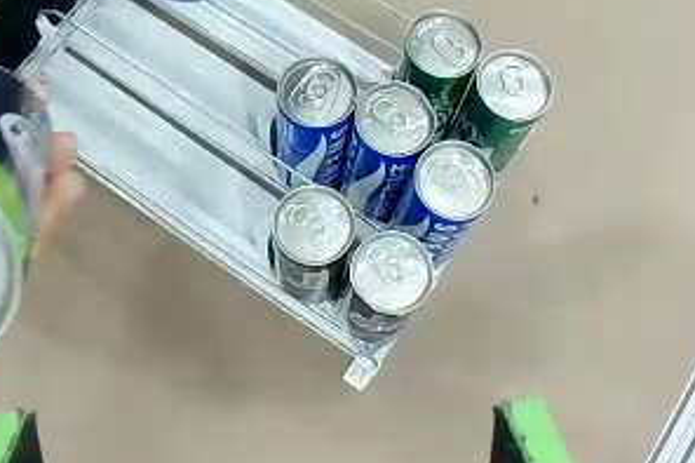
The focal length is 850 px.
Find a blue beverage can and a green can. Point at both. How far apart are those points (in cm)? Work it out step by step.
Blue beverage can: at (393, 116), depth: about 52.6 cm
Green can: at (508, 97), depth: about 53.2 cm
Gap across the image: about 7.8 cm
Depth gap = 53.2 - 52.6 = 0.6 cm
Total distance = sqrt(gap across the image^2 + depth gap^2) = sqrt(7.8^2 + 0.6^2) = 7.8 cm
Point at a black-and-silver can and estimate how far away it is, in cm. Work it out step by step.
Location: (315, 219)
Opposite edges: (271, 244), (351, 244)
Size in pixels = 351 - 271 = 80 px
True size: about 4.9 cm
Distance from the camera = focal length * true size / size in pixels = 850 * 4.9 / 80 = 52.1 cm
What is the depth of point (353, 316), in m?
0.558
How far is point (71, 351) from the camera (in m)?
0.611
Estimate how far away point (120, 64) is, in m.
0.691
